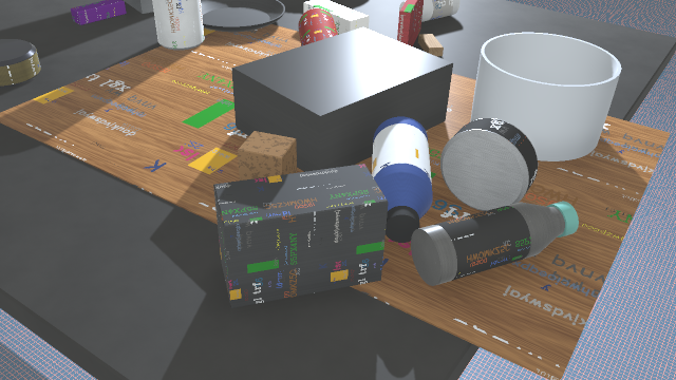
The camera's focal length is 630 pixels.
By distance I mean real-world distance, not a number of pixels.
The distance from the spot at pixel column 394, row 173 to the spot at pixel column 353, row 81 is 14.8 cm.
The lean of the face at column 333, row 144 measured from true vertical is 0°.
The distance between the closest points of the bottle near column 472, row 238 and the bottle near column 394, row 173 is 0.4 cm.
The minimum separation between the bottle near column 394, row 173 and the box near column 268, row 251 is 1.3 cm.
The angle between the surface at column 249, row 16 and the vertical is 90°.
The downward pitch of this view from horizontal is 35°.
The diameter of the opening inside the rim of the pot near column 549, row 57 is 14.2 cm.
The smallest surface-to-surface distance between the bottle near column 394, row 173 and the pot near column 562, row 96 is 8.9 cm.
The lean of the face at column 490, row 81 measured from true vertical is 0°.
